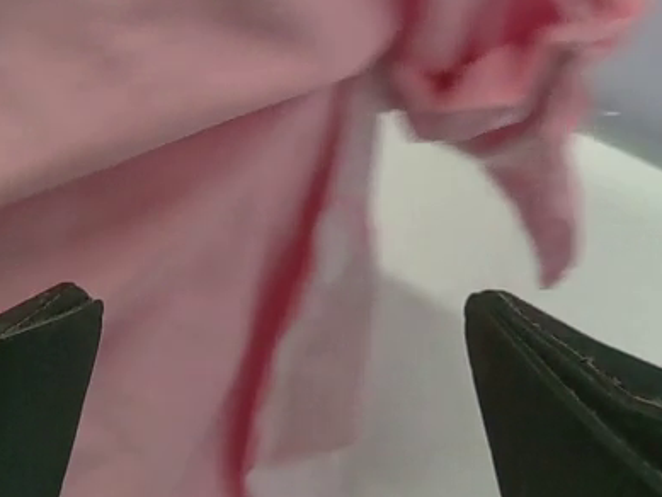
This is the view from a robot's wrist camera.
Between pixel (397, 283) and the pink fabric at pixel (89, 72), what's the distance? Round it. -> 39 cm.
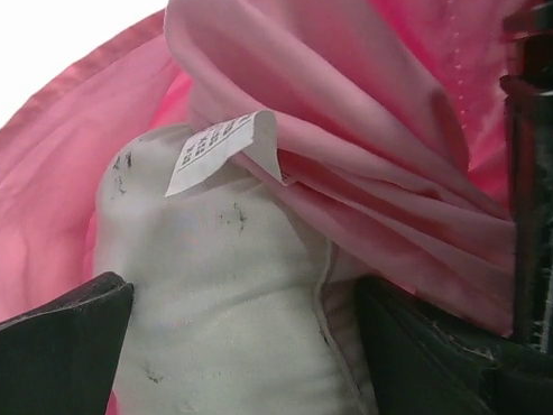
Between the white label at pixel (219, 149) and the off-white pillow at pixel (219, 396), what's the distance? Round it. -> 7 cm.
